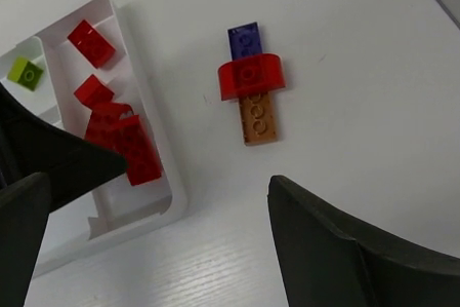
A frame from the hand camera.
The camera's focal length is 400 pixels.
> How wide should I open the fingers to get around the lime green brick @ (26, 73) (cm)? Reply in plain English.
A grasp on the lime green brick @ (26, 73) requires a jaw opening of about 3.5 centimetres.
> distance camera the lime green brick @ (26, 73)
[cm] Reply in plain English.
The z-distance from the camera to the lime green brick @ (26, 73) is 48.7 centimetres.
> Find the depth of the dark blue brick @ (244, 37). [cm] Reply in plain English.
By my estimate, the dark blue brick @ (244, 37) is 41.8 centimetres from the camera.
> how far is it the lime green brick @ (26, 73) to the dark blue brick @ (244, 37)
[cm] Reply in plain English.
In the real scene, the lime green brick @ (26, 73) and the dark blue brick @ (244, 37) are separated by 26.3 centimetres, point to point.
